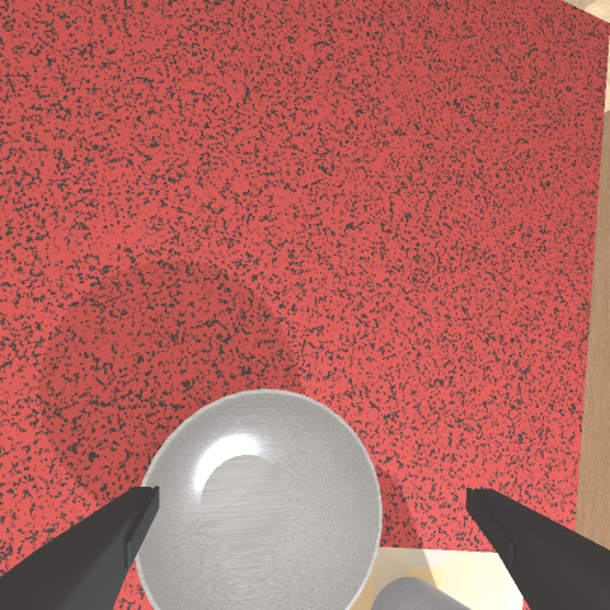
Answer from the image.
1. Looking at the wrist camera feed, what's the up/down separation between the bowl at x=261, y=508 and the gripper's pointing line? Roughly is fine.
156 millimetres down
2. Along the gripper's own up/down axis, how far is point x=441, y=524 from the gripper's pointing line? Roughly is fine.
197 millimetres down
3. Camera view: the bowl left or right of the gripper?
left
4. By how much, and which way, is point x=52, y=437 off to the side of the gripper? Roughly is fine.
196 millimetres left
